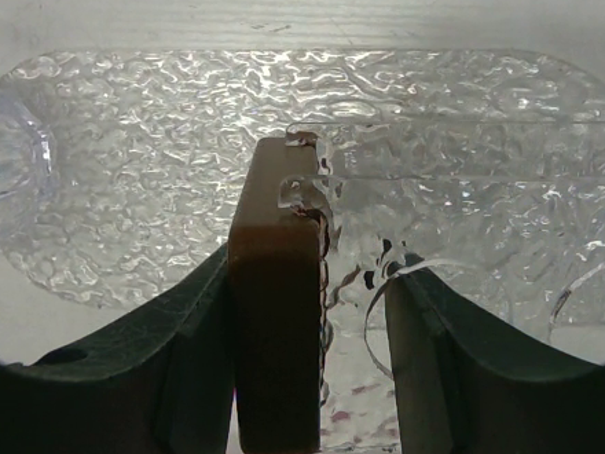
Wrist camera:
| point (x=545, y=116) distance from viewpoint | 8 in |
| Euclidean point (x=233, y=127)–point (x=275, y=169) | 3 in |
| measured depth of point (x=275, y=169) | 6 in |
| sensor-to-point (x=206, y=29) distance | 9 in |
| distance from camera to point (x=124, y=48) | 9 in |
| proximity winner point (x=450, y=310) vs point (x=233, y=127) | Point (x=450, y=310) |
